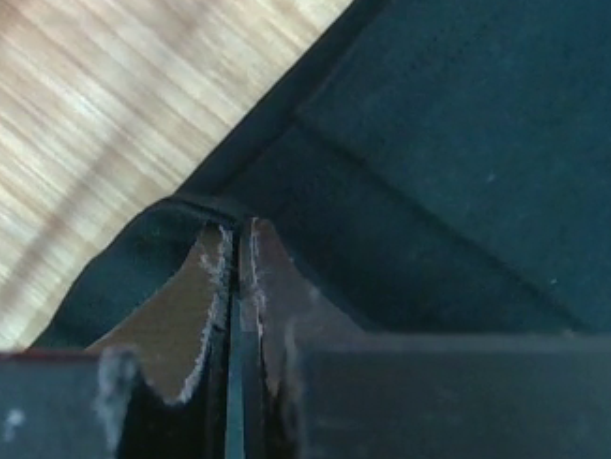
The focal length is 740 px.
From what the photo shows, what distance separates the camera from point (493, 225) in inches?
6.93

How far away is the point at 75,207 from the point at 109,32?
0.043 meters

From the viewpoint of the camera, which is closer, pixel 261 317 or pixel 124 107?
pixel 261 317

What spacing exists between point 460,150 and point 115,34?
0.083 meters

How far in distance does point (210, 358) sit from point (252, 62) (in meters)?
0.096

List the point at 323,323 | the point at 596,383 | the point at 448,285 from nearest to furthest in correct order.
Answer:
the point at 596,383 → the point at 323,323 → the point at 448,285

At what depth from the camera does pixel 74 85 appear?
16.7cm

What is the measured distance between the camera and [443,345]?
0.120ft

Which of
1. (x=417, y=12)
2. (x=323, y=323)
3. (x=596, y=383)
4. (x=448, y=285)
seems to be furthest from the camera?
(x=448, y=285)

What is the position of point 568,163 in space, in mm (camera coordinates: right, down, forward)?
(60, -15, 171)

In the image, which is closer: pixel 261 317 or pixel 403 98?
pixel 261 317

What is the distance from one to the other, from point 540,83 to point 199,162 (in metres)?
0.080

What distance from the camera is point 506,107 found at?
0.547 ft

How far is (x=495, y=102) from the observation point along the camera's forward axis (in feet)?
0.545

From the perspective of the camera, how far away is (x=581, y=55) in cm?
16.3

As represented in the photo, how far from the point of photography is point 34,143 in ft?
0.561

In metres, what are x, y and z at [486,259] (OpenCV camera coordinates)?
(0.043, 0.007, 0.180)

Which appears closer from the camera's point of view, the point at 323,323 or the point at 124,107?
the point at 323,323

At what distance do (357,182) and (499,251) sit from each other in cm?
3.8

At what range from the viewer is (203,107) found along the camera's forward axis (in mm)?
169

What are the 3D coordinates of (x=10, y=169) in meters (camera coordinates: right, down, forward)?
(-0.071, -0.014, 0.173)

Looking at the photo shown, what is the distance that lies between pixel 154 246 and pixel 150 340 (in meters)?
0.087

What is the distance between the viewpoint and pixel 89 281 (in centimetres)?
17.8
